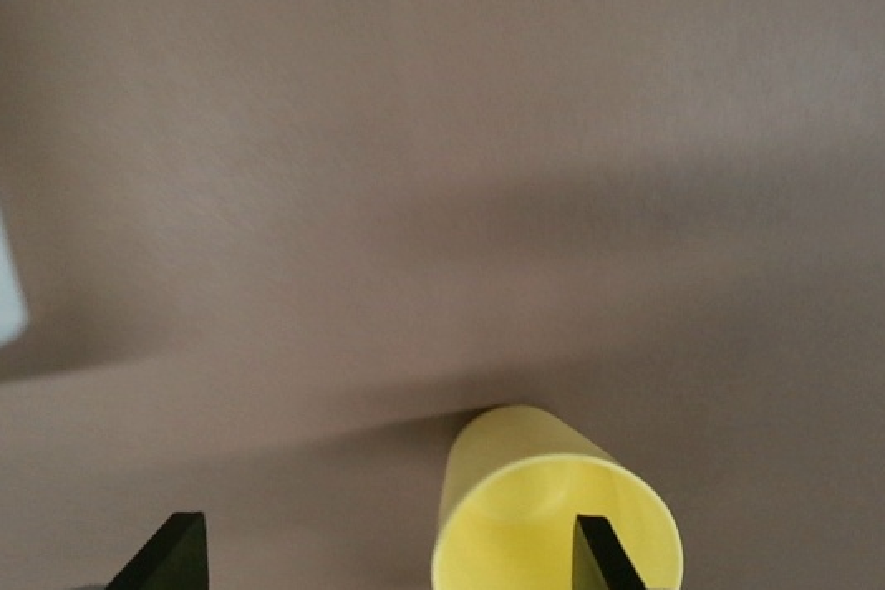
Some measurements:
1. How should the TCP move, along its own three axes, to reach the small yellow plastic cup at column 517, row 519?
4.8 cm to the right / 3.6 cm down / 10.8 cm forward
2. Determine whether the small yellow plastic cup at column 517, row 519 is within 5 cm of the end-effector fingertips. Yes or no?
no
